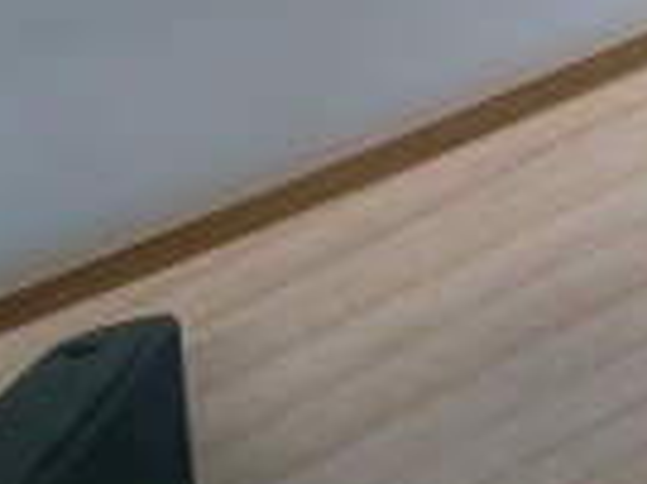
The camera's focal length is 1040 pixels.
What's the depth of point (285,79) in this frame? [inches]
4.1in from the camera.
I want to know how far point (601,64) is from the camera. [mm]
Roughly 133mm.
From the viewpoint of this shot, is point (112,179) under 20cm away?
yes
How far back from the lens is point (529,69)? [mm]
118mm from the camera.
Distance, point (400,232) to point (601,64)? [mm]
I get 36mm.
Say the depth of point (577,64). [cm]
About 13.3cm from the camera.
